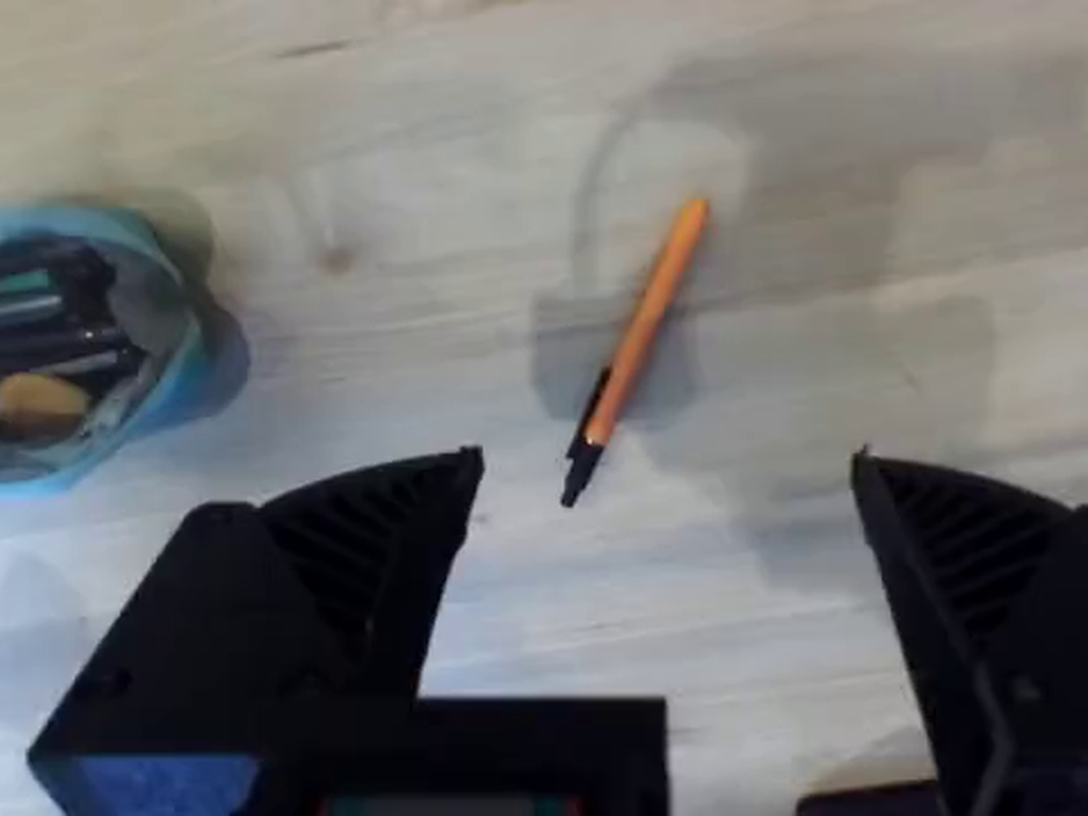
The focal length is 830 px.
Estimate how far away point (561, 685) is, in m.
0.397
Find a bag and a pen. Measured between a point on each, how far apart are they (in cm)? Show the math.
Bag: at (57, 341), depth: about 32.9 cm
Pen: at (635, 343), depth: about 34.9 cm
Offset in the image plane: about 23.0 cm
Depth offset = 34.9 - 32.9 = 2.0 cm
Total distance = sqrt(offset in the image plane^2 + depth offset^2) = sqrt(23.0^2 + 2.0^2) = 23.1 cm
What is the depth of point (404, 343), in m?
0.361
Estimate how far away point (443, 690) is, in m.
0.400
